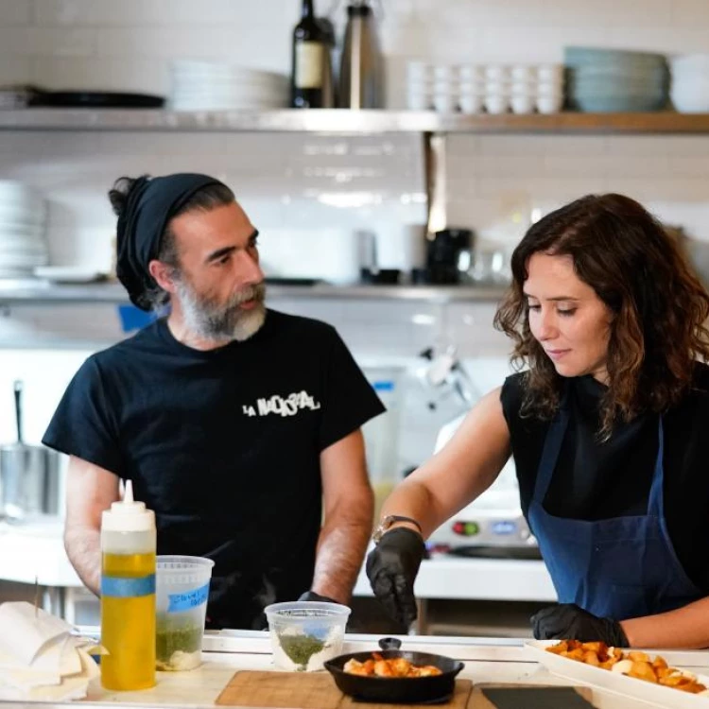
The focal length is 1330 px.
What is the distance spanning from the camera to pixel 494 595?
11.3 ft

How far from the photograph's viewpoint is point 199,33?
14.1 feet

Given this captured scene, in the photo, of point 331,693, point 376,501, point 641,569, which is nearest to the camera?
point 331,693

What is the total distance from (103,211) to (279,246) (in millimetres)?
592

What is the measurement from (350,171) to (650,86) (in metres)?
0.98

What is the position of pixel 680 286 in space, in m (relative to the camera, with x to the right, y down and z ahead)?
(0.57, -0.12, 2.32)

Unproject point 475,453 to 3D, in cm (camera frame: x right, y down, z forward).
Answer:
(23, 18, 247)

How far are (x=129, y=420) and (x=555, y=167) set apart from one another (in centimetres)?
203

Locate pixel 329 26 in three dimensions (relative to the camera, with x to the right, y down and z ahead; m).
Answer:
(-0.08, -1.02, 4.16)

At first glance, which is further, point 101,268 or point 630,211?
point 101,268

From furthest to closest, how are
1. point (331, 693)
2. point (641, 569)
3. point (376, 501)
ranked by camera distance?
point (376, 501) → point (641, 569) → point (331, 693)

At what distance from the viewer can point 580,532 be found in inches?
92.0

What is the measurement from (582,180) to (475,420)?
1.93 metres

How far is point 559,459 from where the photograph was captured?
2.42 m

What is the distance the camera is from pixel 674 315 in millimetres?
2322

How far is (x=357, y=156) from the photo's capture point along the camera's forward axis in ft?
14.1

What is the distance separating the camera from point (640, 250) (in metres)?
2.30

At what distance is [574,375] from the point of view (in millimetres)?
2338

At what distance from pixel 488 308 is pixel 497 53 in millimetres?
809

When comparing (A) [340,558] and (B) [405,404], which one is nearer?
(A) [340,558]

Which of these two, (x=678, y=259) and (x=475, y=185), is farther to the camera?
(x=475, y=185)

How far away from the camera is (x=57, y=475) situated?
3.91 metres

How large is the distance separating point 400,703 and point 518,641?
1.24 feet
